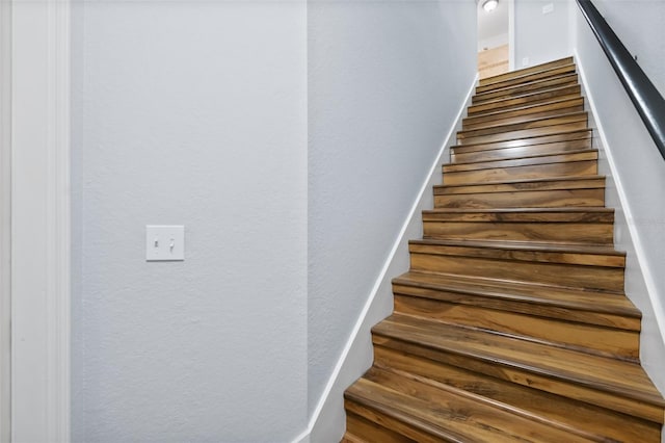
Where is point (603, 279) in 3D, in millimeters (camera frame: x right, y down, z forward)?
(1137, 242, 1312)

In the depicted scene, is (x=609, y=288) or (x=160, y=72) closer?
(x=160, y=72)

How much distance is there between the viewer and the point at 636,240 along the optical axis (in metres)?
1.18

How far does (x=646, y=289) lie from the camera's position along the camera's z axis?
1.05 m

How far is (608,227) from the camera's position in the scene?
1457 mm

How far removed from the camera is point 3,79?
71cm

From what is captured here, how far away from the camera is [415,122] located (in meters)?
2.03

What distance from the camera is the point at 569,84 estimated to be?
2.70 meters

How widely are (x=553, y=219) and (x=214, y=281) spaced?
5.31ft

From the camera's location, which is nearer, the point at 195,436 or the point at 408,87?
the point at 195,436

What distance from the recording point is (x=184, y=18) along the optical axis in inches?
36.0

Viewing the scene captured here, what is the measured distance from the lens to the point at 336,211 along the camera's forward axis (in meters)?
1.24

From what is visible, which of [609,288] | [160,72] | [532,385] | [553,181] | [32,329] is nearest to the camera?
[32,329]

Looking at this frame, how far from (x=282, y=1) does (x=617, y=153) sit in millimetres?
1639

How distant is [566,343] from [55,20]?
1.87 metres

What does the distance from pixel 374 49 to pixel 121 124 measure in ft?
3.92

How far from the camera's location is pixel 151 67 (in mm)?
871

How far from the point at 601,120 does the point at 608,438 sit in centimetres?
172

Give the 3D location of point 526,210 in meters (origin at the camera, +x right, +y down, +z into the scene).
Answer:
(1.03, -0.06, 1.66)

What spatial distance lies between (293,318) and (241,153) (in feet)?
1.88

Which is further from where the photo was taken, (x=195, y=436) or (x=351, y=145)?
(x=351, y=145)

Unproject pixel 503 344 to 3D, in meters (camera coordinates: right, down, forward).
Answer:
(0.68, 0.49, 1.24)

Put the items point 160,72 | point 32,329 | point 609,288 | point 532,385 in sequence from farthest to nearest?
point 609,288 → point 532,385 → point 160,72 → point 32,329
